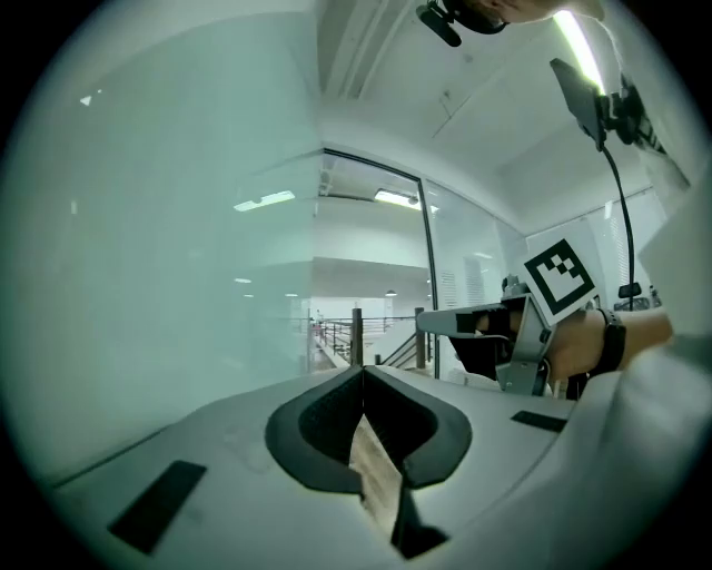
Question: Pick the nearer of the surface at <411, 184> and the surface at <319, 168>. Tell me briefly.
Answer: The surface at <319, 168>, by the look of it.

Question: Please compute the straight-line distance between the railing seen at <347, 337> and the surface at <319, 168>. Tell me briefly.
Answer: 1110 mm or so.

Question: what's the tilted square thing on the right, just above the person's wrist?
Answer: a black and white marker tag

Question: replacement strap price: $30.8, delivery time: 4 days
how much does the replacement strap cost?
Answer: $30.8

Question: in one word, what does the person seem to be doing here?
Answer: demonstrating

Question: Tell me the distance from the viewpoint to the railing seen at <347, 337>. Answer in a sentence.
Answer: The camera is 902 mm from the railing seen at <347, 337>.

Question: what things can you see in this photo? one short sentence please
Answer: there's a frosted glass wall, black gripper fingers, a white surface, a square black and white marker, a person's arm with a wristband, railings and ceiling lights.

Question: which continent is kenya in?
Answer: kenya is in africa.

